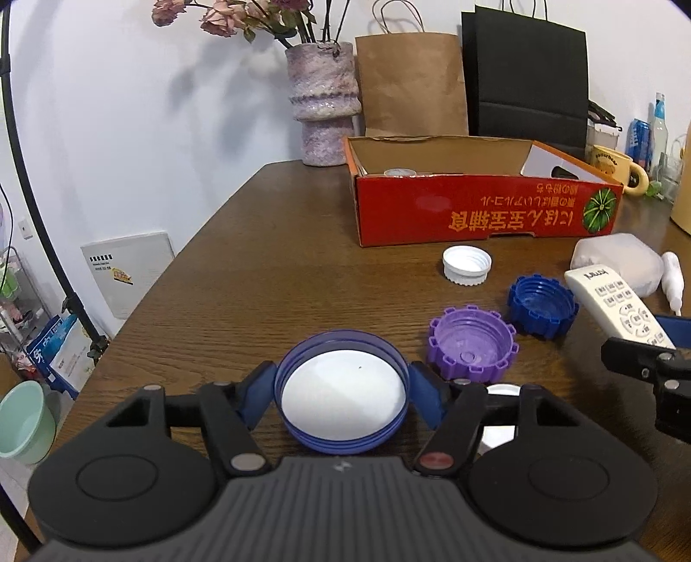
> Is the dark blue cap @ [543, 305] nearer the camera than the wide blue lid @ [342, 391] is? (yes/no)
no
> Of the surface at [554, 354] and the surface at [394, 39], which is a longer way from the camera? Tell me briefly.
The surface at [394, 39] is more distant.
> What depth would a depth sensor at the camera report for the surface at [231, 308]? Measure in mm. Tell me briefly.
245 mm or so.
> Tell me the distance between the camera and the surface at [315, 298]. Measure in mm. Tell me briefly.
245 mm.
